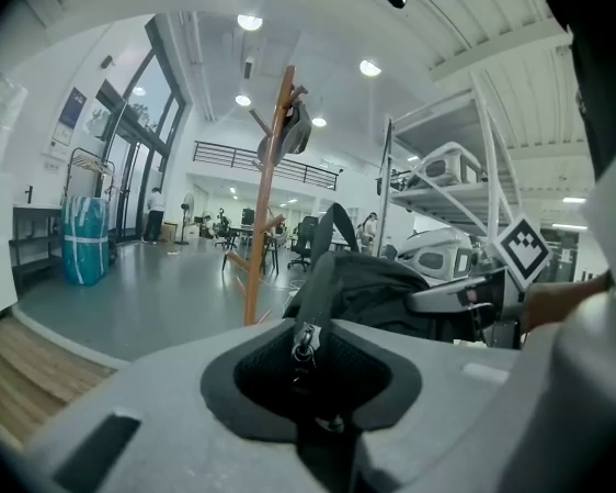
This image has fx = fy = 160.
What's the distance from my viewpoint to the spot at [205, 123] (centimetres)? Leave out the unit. 465.3
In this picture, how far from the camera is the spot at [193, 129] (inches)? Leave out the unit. 164.7
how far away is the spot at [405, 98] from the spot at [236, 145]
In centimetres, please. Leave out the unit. 573.2
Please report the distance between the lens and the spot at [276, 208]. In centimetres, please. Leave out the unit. 621.4
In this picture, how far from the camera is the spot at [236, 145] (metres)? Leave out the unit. 5.199
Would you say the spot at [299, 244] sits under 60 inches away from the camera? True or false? false
